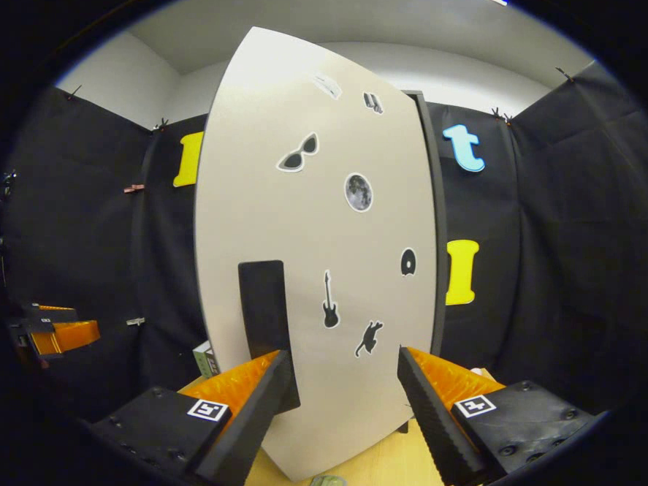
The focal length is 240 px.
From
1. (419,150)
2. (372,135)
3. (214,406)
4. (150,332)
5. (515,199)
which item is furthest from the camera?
(515,199)

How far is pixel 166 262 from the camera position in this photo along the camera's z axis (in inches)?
28.91

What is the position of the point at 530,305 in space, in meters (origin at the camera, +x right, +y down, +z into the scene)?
(0.945, 0.324, 0.730)

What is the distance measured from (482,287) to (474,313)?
14.1cm

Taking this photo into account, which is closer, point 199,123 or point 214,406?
point 214,406

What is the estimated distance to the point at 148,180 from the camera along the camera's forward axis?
710 mm

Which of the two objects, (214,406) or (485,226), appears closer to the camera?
(214,406)

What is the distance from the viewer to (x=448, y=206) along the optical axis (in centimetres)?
86.7

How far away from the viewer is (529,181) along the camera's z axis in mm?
740

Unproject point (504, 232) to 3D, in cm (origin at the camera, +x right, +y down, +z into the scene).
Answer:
(82.8, -6.2, 84.5)

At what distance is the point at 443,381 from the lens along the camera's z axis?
0.290 ft

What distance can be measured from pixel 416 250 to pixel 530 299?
951mm

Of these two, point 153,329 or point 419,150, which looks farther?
point 153,329

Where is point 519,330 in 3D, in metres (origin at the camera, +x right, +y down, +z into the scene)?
(0.944, 0.484, 0.762)

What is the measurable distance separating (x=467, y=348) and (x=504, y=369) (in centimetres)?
31.6

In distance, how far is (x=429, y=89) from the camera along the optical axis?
0.878 m

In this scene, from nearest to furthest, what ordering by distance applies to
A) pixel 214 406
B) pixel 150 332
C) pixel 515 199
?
1. pixel 214 406
2. pixel 150 332
3. pixel 515 199

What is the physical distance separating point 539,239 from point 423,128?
2.837ft

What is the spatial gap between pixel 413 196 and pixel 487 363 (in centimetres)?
121.7

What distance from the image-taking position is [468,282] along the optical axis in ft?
2.852

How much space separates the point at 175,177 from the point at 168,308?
565mm

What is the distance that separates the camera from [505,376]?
753 mm

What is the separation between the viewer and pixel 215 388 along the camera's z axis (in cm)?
8.8
